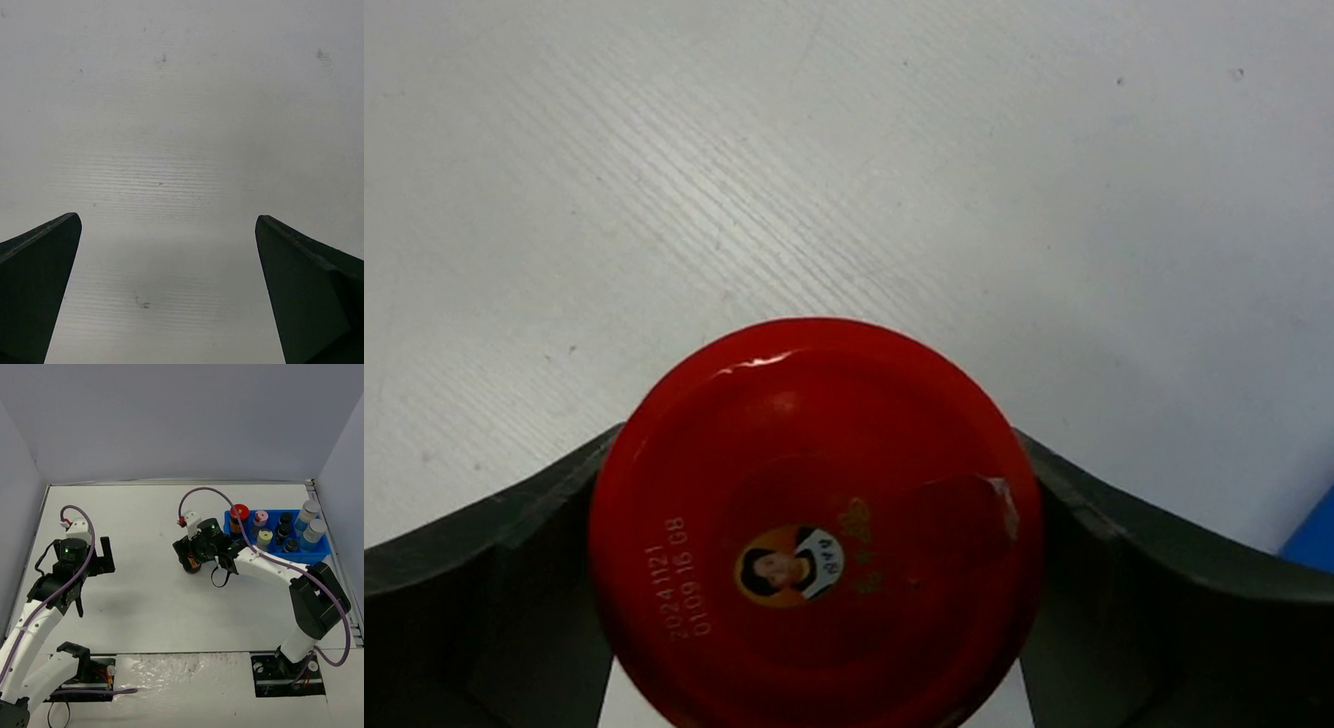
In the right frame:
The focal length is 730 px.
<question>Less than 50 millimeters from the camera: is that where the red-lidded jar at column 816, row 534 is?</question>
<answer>No</answer>
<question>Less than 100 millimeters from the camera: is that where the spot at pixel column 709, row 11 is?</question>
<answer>No</answer>
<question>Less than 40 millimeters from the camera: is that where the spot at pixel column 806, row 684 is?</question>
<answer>No</answer>
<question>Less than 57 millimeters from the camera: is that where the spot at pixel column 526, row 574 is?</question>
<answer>No</answer>
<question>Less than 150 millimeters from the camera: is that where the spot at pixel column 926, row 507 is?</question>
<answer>Yes</answer>
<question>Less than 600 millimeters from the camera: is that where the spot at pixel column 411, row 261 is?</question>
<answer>Yes</answer>
